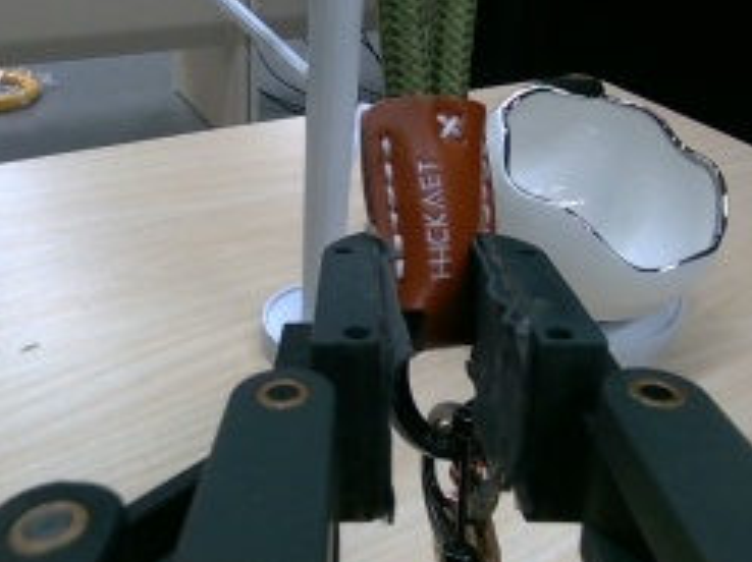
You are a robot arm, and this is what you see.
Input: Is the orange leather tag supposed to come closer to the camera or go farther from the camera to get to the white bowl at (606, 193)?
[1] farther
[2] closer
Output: [1]
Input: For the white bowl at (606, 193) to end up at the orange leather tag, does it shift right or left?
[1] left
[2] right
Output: [1]
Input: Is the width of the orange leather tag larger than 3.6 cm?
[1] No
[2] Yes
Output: [1]
